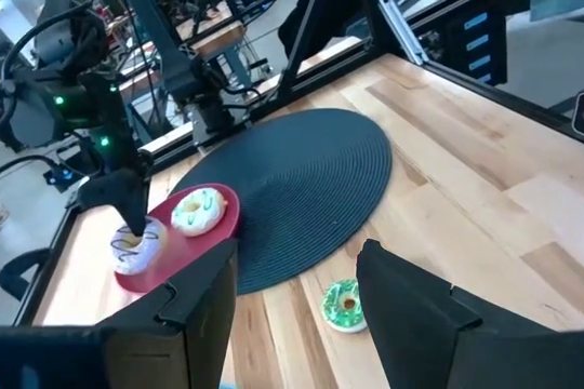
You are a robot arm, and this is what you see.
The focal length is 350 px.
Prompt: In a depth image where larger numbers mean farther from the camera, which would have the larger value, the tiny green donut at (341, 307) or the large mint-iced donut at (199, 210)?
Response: The large mint-iced donut

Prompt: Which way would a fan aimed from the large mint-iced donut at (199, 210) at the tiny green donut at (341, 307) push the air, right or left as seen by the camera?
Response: Right

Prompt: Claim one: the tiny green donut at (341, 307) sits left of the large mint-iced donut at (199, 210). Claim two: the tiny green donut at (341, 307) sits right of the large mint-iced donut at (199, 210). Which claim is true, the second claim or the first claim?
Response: The second claim

